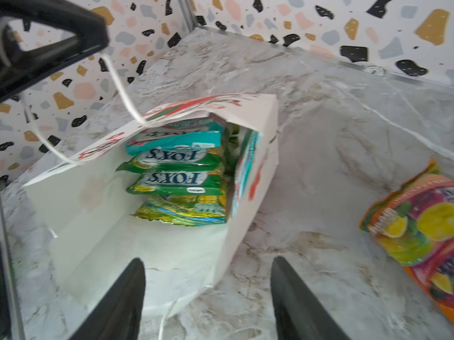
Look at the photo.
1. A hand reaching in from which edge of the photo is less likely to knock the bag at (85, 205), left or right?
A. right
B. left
A
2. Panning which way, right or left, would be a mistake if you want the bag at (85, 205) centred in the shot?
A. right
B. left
A
